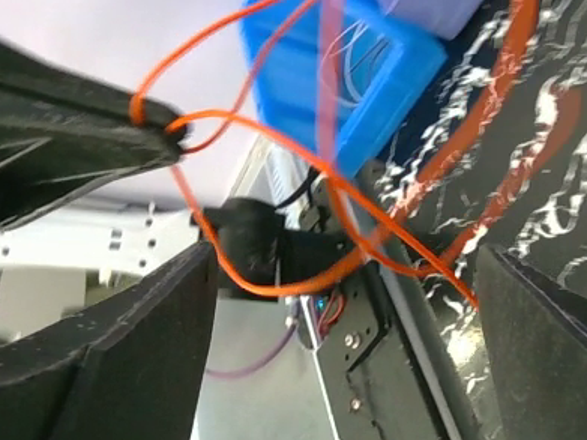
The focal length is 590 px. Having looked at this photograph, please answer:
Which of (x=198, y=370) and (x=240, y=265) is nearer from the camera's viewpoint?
(x=198, y=370)

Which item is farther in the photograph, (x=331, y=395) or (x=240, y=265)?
(x=331, y=395)

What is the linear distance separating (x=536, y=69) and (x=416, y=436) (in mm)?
287

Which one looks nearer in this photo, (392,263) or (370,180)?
(392,263)

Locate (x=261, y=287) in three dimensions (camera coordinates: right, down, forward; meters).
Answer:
(-0.026, 0.057, 0.516)

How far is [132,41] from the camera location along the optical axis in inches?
27.98

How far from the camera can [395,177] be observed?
1.744 feet

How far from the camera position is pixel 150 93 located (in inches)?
30.24

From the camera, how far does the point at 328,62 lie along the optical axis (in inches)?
25.85

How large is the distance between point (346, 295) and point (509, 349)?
44.8 centimetres

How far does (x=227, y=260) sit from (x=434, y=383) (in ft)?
0.640

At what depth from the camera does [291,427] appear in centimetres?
62.9

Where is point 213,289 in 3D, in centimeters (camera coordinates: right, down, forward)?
(-1.8, 1.6, 14.3)

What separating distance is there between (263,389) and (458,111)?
40.6 cm

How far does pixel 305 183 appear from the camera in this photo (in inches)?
24.92

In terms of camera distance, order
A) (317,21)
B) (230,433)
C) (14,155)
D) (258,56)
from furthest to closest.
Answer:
(230,433) → (317,21) → (258,56) → (14,155)

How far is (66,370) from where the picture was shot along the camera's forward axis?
0.075 m

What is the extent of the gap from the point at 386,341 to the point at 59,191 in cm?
35.7

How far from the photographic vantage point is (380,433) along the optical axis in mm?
492

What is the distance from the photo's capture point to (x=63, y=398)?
71mm

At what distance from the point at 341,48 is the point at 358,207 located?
192 millimetres

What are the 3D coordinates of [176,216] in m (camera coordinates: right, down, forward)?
(-0.096, -0.003, 0.500)

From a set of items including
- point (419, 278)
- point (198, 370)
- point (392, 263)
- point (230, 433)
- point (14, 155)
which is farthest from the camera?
point (230, 433)
